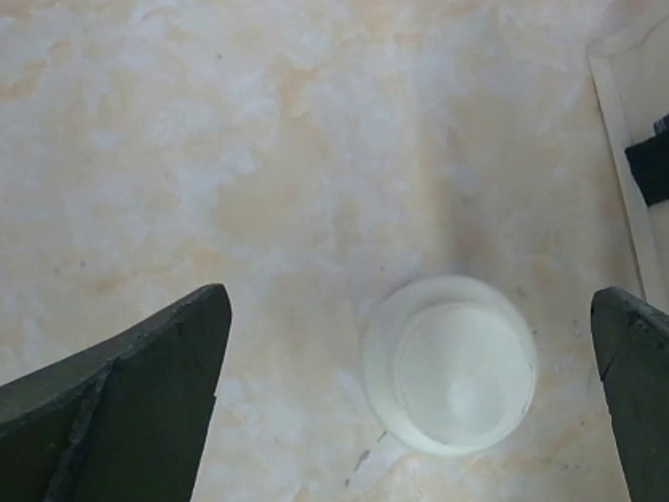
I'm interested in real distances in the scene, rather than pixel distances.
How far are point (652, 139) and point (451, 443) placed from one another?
0.233 m

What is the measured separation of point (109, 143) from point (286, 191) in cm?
10.7

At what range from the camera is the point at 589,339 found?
351 mm

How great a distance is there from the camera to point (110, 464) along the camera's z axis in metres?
0.099

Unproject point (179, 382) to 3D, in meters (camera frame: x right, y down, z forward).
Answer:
(-0.029, 0.025, 0.125)

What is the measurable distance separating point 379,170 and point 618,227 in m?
0.148

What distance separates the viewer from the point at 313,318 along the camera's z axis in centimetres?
36.1

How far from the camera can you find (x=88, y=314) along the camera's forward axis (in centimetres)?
36.8

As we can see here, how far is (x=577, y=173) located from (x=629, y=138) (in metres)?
0.040

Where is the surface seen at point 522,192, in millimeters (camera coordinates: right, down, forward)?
(113, -35, 362)

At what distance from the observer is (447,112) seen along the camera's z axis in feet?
1.210

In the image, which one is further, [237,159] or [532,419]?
[237,159]

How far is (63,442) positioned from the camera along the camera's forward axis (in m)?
0.087

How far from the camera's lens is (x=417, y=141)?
0.368 meters

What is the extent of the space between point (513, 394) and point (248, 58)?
26.6cm

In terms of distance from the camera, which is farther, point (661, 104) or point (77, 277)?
point (77, 277)

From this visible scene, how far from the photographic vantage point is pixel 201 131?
1.232ft

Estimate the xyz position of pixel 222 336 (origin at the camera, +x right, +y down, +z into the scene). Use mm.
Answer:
(-26, 20, 155)

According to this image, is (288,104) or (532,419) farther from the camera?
(288,104)

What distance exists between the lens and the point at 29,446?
0.079 m

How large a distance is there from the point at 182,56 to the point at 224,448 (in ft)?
0.748
